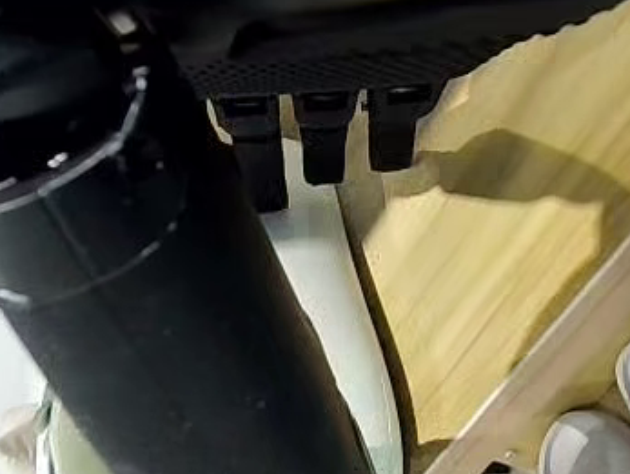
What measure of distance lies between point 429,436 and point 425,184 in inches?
3.03

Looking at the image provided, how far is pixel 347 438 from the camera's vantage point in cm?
9.7

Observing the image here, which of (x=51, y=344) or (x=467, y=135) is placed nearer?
(x=51, y=344)

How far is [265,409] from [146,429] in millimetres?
18

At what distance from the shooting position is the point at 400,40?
0.061 metres

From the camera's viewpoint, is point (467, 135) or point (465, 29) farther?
point (467, 135)

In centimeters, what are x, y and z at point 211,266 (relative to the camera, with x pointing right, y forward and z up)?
(-1.3, 6.7, -0.4)

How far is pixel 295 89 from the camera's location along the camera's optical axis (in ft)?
0.255

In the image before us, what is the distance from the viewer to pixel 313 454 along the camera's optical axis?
88 mm

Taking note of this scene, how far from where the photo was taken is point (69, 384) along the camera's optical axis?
62 mm

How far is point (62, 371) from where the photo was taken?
6.1 centimetres

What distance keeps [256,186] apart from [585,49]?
92 millimetres

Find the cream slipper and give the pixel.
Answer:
(320, 316)

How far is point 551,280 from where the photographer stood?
145 mm

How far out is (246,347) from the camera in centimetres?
7.4

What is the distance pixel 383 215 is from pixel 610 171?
0.227 ft

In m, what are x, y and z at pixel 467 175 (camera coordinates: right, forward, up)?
(0.047, 0.175, 0.020)

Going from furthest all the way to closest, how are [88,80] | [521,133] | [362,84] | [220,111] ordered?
[521,133]
[220,111]
[362,84]
[88,80]
